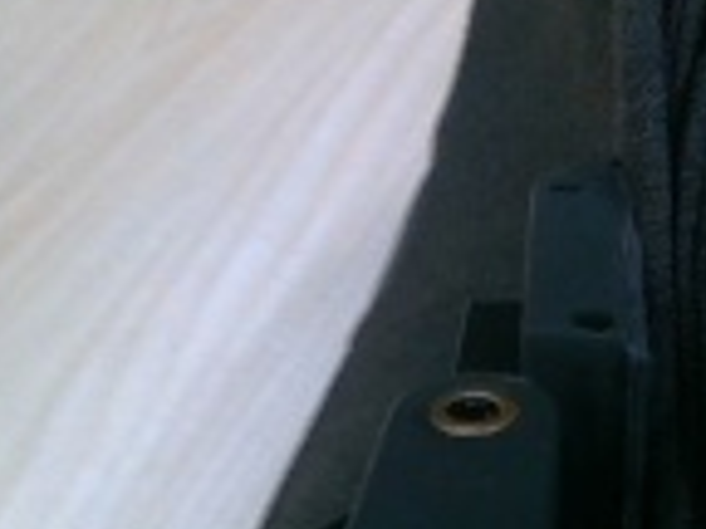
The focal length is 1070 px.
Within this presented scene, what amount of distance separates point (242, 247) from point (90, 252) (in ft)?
0.147

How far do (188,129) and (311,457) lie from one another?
12.1cm

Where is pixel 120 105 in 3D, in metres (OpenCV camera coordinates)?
(-0.073, -0.052, 0.366)

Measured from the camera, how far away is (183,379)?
1.026 feet

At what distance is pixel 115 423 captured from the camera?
31.0cm

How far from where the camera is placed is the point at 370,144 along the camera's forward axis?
34.2cm

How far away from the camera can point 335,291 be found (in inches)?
12.50

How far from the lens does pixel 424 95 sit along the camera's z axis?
349 millimetres

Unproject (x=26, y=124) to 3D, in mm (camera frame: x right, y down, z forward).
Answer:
(-101, -46, 368)

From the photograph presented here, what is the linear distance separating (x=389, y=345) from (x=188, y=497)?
65mm

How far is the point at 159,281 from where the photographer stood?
33.0cm

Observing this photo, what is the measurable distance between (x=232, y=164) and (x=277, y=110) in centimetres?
2.4

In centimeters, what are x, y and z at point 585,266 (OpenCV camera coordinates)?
(1.9, 0.0, 8.7)

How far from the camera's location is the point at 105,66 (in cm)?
37.6

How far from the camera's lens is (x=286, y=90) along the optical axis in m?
0.358

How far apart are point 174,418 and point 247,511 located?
0.035 m

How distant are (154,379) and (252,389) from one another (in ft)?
0.091

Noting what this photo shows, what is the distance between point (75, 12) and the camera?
1.285 feet
